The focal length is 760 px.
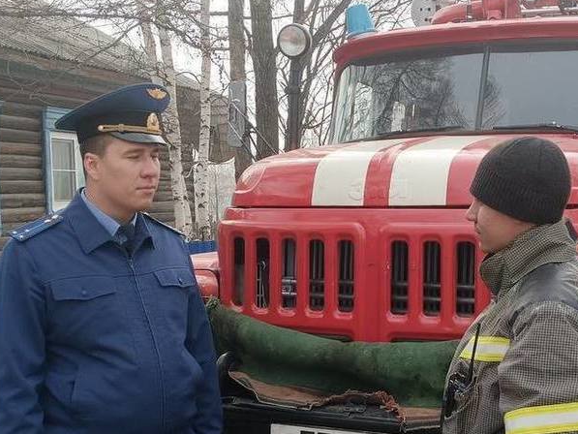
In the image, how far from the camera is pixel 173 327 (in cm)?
249

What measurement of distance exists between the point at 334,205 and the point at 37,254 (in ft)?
4.23

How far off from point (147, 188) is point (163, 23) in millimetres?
5902

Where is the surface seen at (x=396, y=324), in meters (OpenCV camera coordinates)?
(0.43, 0.43, 3.03)

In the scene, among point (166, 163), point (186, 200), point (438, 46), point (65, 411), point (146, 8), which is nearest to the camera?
point (65, 411)

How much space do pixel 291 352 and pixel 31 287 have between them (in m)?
1.21

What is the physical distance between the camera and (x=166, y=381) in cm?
240

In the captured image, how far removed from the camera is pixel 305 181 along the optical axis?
3.30m

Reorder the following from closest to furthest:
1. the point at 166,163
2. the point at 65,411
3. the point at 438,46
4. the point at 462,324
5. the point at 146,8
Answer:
the point at 65,411 < the point at 462,324 < the point at 438,46 < the point at 146,8 < the point at 166,163

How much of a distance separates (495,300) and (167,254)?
3.78 ft

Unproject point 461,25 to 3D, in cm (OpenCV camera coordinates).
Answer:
(94, -105, 417)

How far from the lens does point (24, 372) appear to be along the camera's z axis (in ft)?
7.33

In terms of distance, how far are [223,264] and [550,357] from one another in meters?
2.03

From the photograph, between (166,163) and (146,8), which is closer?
(146,8)

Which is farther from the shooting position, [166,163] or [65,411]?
[166,163]

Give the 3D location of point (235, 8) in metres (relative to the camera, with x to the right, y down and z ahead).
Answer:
(-0.70, -2.75, 10.12)

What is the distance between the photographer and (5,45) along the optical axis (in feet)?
33.7

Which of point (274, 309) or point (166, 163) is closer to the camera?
point (274, 309)

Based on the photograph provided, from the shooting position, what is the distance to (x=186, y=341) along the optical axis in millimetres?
2700

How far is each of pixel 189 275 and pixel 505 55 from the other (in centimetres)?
233

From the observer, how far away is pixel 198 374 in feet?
8.39

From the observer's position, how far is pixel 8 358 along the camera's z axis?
222 centimetres

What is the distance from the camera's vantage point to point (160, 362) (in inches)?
94.1
